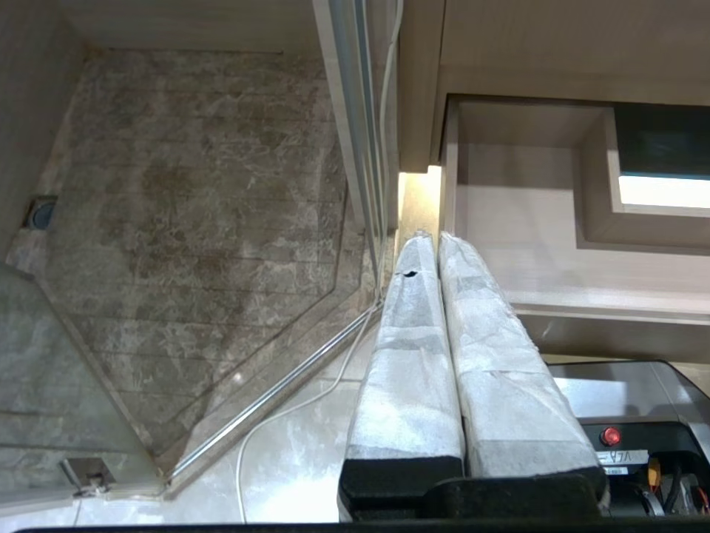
- the spot at <132, 96> depth: 1179 millimeters.
- the spot at <429, 198> z distance from camera: 1060 millimeters.
- the spot at <705, 104> z distance from camera: 674 millimeters.
- farther from lens, the spot at <80, 143> or the spot at <339, 409>: The spot at <80, 143>.
- dist the spot at <182, 381> to the spot at <132, 96>: 696 millimeters.
